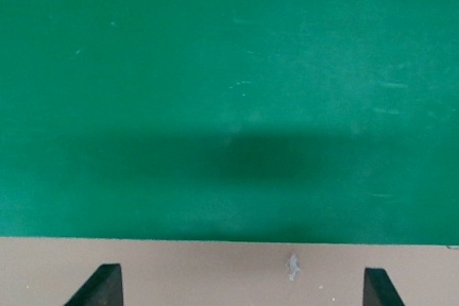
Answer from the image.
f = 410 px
Query: Is the belt located at (272, 116) positioned less than 0.18 m from the arm's fingertips? Format: JSON
Result: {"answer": true}
